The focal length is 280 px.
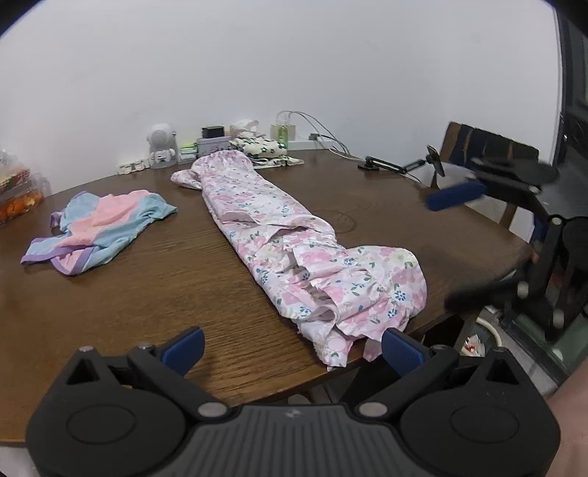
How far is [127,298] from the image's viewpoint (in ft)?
0.773

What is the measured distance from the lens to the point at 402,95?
0.915 meters

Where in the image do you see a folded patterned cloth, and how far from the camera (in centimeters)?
(263, 146), 60.9 centimeters

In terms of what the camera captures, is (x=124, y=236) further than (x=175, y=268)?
Yes

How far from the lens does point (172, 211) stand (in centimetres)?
39.6

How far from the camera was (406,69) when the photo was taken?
2.783 ft

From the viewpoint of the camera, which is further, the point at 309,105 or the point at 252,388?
the point at 309,105

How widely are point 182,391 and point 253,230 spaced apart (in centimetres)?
24.0

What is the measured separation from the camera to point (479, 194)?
185 mm

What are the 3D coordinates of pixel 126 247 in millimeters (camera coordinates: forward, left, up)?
(314, 222, 24)

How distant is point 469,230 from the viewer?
388 millimetres

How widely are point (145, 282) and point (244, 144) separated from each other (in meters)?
0.450

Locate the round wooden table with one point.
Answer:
(165, 293)

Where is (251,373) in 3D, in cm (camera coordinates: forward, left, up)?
(17.9, 3.0, -7.5)

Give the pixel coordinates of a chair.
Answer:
(488, 153)

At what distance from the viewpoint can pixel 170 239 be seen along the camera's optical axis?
331 mm

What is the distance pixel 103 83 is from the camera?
0.513 m

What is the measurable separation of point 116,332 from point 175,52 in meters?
0.794

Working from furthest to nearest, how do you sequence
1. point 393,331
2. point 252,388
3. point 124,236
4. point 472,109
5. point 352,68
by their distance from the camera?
1. point 472,109
2. point 352,68
3. point 124,236
4. point 252,388
5. point 393,331

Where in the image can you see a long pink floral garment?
[294,241]

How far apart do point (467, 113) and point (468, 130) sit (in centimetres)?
42.3
